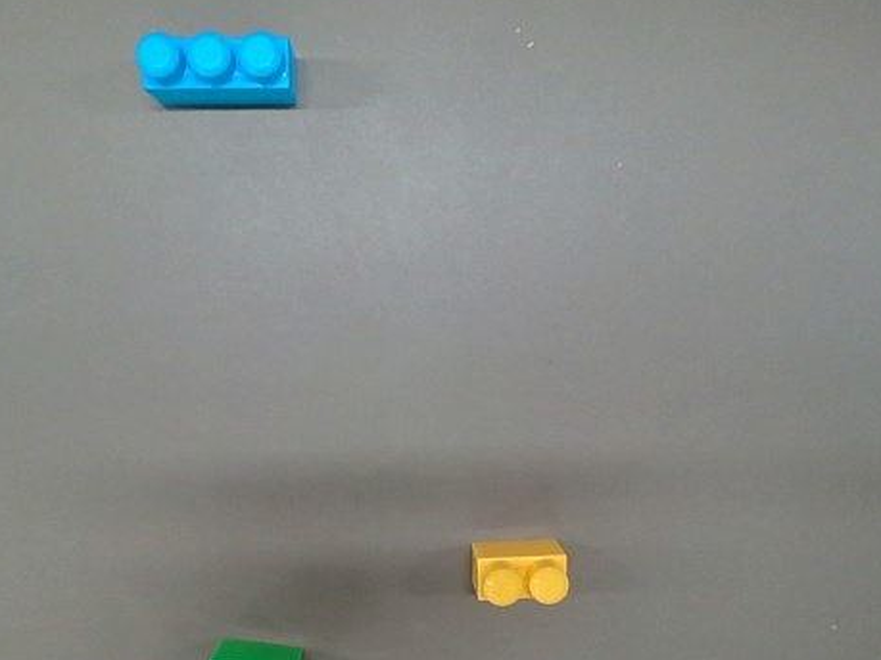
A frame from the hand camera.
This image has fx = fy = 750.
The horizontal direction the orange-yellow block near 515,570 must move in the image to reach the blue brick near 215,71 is left.
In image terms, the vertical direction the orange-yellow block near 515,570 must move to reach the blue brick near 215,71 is up.
